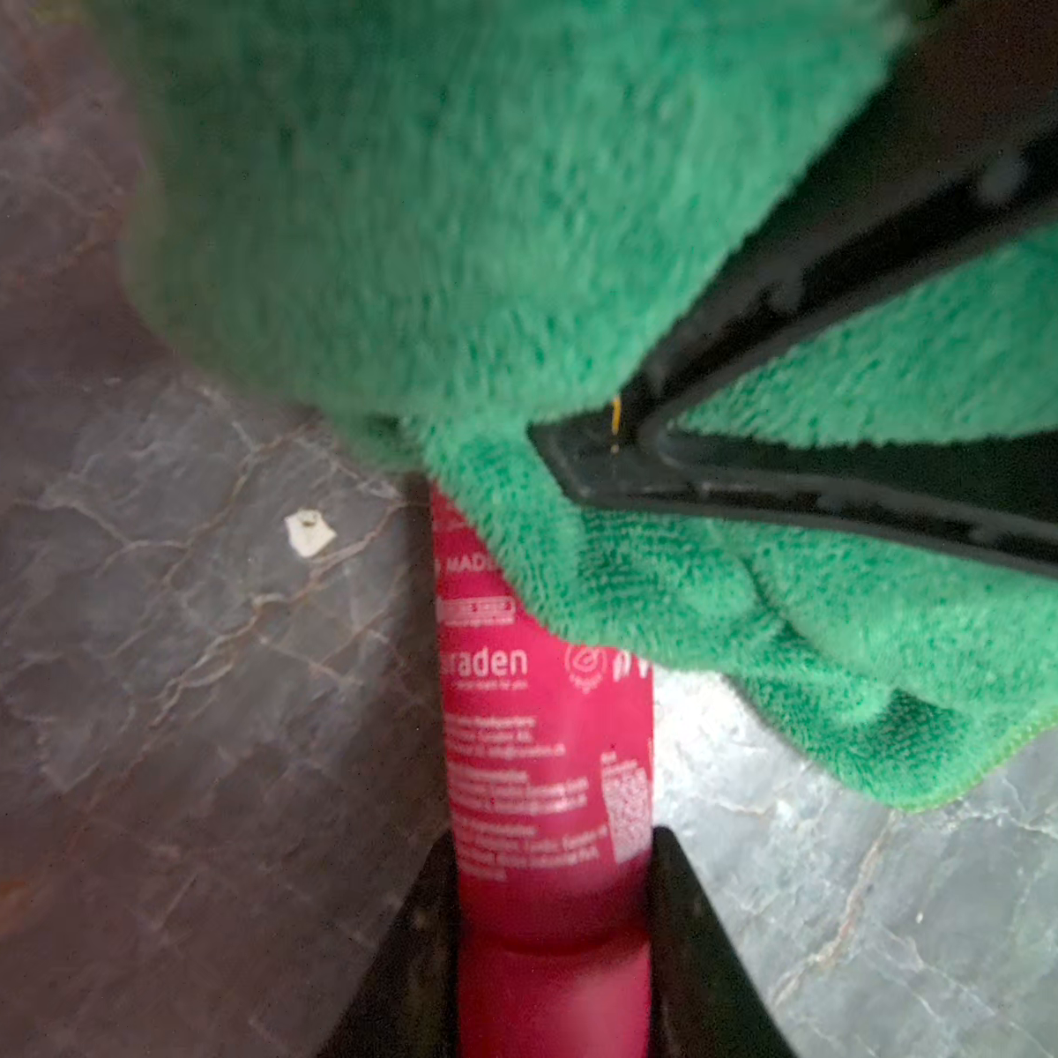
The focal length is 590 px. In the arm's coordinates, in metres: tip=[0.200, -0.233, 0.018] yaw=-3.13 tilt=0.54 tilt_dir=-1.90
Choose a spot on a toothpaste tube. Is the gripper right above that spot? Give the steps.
Toothpaste tube: pixel (543, 750)
Where the gripper would land: (555, 860)
Gap right in the image ≈ -0.006 m
Gap up in the image ≈ 0.022 m
Image right, in the arm's axes = (cos(yaw), sin(yaw)) = (cos(-3.13), sin(-3.13)) = (-1.000, -0.012)
Image up, in the arm's axes = (-sin(yaw), cos(yaw)) = (0.012, -1.000)
Move = gap right × image right + gap up × image up = -0.006 × (-1.000, -0.012) + 0.022 × (0.012, -1.000) = (0.006, -0.022) m
Goal = tip + move = (0.200, -0.233) + (0.006, -0.022) = (0.206, -0.255) m
Length of the move = √(0.006² + (-0.022)²) = 0.023 m
Lined up (within 0.02 m)? 0.023 ≥ 0.02, so no
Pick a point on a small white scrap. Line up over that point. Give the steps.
Small white scrap: pixel (309, 534)
Where the gripper would land: (555, 860)
Gap right in the image ≈ -0.039 m
Gap up in the image ≈ 0.049 m
Image right, in the arm's axes = (cos(yaw), sin(yaw)) = (cos(-3.13), sin(-3.13)) = (-1.000, -0.012)
Image up, in the arm's axes = (-sin(yaw), cos(yaw)) = (0.012, -1.000)
Move = gap right × image right + gap up × image up = -0.039 × (-1.000, -0.012) + 0.049 × (0.012, -1.000) = (0.040, -0.049) m
Goal = tip + move = (0.200, -0.233) + (0.040, -0.049) = (0.240, -0.282) m
Length of the move = √(0.040² + (-0.049)²) = 0.063 m
Lined up already (within 0.02 m)? 0.063 ≥ 0.02, so no
